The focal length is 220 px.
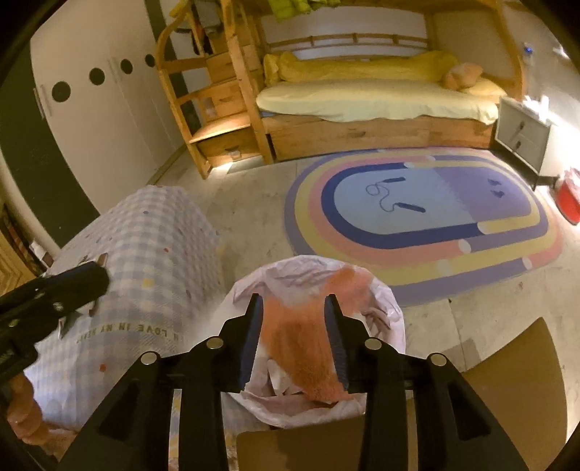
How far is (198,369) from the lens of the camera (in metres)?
0.063

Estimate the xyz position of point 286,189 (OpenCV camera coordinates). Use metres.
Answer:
(-0.028, -0.267, 1.022)

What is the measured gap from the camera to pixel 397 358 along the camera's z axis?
6.7 cm

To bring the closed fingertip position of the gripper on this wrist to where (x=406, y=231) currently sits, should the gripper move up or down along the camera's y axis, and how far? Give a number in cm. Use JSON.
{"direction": "up", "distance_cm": 9.0}

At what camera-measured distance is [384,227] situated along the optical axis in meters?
0.741

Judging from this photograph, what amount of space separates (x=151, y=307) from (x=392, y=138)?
1.298 m

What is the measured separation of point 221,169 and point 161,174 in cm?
75.1

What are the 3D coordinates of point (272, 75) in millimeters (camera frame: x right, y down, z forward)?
(-163, -1387, 1416)

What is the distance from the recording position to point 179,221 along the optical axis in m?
0.410

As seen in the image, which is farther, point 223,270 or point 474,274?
point 223,270

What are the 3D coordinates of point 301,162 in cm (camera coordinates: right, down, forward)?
(4.7, -47.0, 118.1)

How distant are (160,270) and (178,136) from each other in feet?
7.351

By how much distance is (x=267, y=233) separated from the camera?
846 millimetres

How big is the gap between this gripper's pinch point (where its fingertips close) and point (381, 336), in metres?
0.218

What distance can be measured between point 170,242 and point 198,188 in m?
1.068

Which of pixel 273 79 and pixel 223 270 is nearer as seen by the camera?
pixel 223 270

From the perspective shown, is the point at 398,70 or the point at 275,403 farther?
the point at 398,70

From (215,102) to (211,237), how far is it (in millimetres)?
1221

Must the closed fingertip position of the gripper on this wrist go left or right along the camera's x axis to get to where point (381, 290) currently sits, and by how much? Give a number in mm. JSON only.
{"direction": "right", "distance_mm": 125}

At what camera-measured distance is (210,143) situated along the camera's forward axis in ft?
4.175

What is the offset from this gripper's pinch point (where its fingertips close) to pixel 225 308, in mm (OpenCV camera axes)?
(-105, 59, 194)

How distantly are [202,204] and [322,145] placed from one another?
727mm

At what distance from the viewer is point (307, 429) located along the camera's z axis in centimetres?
18.4

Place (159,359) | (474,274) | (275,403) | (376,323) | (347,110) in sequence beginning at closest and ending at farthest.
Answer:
1. (159,359)
2. (275,403)
3. (376,323)
4. (474,274)
5. (347,110)

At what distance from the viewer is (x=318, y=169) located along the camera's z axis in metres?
1.091

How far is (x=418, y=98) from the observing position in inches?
34.80

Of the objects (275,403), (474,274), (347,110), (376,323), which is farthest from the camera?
(347,110)
